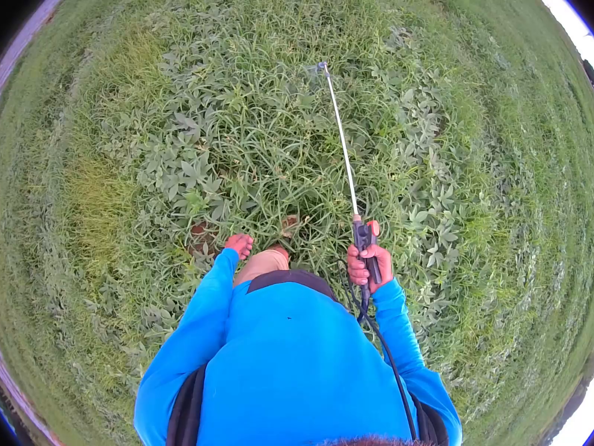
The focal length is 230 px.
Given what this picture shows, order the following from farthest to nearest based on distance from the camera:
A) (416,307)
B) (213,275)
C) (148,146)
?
1. (416,307)
2. (148,146)
3. (213,275)

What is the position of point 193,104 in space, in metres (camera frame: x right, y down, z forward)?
(-0.529, -0.609, 0.967)

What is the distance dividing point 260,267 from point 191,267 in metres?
0.463

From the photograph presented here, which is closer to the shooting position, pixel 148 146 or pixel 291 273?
pixel 291 273

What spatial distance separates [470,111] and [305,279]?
158.9 cm

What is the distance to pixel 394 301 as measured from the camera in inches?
17.21

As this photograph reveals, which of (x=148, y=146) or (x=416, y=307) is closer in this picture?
(x=148, y=146)

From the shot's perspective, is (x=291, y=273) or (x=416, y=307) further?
(x=416, y=307)

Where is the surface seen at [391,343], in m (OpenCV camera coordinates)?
(0.199, 0.251, 0.400)

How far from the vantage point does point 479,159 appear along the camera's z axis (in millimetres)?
1122

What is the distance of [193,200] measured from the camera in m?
0.973

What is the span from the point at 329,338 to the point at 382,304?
210mm

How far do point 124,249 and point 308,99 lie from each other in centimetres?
125.8

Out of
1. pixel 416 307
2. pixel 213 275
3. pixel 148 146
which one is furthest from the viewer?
pixel 416 307

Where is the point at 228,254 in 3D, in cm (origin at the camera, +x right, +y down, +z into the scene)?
(-19.4, 8.6, 61.9)

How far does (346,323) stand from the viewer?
0.362 m

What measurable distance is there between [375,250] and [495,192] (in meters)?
1.667

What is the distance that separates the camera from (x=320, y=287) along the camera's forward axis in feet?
1.867

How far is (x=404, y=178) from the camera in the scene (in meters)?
1.046

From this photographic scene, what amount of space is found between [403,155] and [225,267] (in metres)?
1.018

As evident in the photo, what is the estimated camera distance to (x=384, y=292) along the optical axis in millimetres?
452

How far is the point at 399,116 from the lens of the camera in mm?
1037

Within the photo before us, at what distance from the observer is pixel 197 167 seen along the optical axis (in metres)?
0.972
